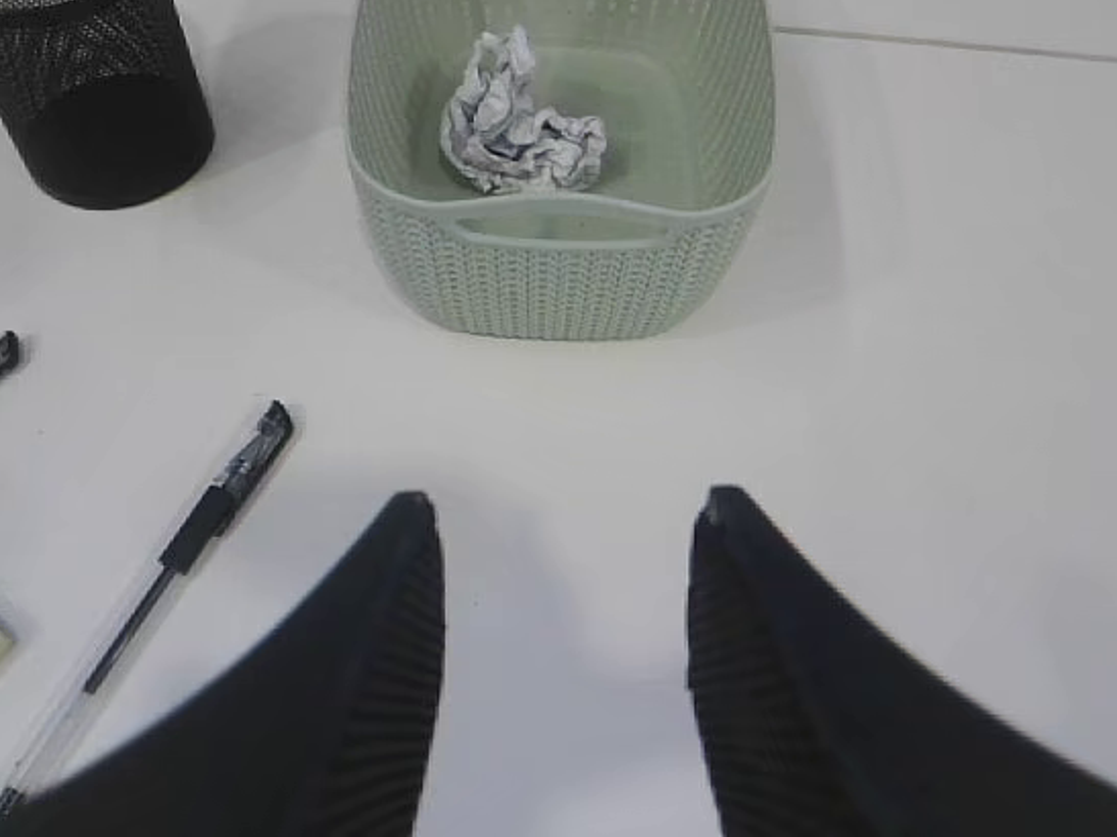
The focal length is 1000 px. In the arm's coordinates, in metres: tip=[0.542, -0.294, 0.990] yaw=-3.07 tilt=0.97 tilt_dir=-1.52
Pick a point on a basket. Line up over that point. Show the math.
Basket: at (568, 248)
Spot straight below the gripper: (524, 761)
Offset right in the picture: about 0.012 m
Offset up in the picture: about 0.147 m
Picture right, in the arm's axes = (cos(yaw), sin(yaw)) = (cos(-3.07), sin(-3.07)) = (-0.997, -0.072)
Picture up, in the arm's axes = (-sin(yaw), cos(yaw)) = (0.072, -0.997)
Move = offset right * picture right + offset up * picture up = 0.012 * (-0.997, -0.072) + 0.147 * (0.072, -0.997) = (-0.001, -0.147) m
New position = tip + move = (0.542, -0.294) + (-0.001, -0.147) = (0.541, -0.441) m
Distance to move = sqrt((-0.001)^2 + (-0.147)^2) = 0.147 m
Lined up already (within 0.02 m)? 0.147 >= 0.02, so no
